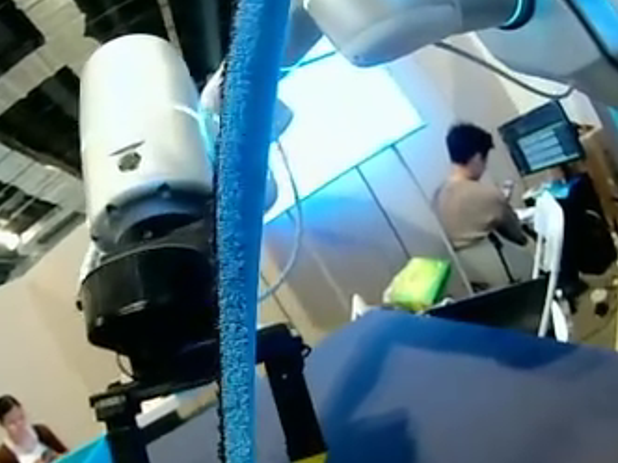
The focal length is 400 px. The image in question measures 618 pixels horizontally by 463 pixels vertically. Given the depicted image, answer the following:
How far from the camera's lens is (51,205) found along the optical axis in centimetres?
567.1

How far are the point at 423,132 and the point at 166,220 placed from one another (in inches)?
77.87

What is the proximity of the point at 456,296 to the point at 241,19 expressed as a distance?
2066 mm

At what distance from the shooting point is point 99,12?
370.5 cm

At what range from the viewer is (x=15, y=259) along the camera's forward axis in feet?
18.030

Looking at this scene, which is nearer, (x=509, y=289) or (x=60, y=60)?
(x=509, y=289)

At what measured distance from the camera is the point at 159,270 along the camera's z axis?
0.519 ft

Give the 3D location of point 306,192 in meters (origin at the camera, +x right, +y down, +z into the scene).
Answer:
(-0.011, -0.197, 1.976)

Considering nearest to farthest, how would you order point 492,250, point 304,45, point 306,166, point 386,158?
point 304,45, point 492,250, point 306,166, point 386,158

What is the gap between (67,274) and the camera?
88.28 inches

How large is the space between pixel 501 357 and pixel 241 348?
49.3 cm

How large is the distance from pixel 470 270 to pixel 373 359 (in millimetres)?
1344

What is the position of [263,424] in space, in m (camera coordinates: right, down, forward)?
(-0.077, 0.349, 0.649)

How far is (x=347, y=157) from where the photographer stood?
1883mm

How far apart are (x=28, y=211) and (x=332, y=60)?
6.142 m

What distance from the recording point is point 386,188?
2.127 meters

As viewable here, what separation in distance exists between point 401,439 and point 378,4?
458 mm

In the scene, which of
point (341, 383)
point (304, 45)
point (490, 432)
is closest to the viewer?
point (490, 432)

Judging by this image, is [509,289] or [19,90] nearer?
[509,289]

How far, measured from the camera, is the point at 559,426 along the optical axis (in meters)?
0.278

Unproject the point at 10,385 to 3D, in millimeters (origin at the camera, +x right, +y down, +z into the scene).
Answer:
(-1843, 871, 1780)

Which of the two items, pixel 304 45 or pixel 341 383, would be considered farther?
pixel 341 383

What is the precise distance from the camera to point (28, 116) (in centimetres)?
435.6
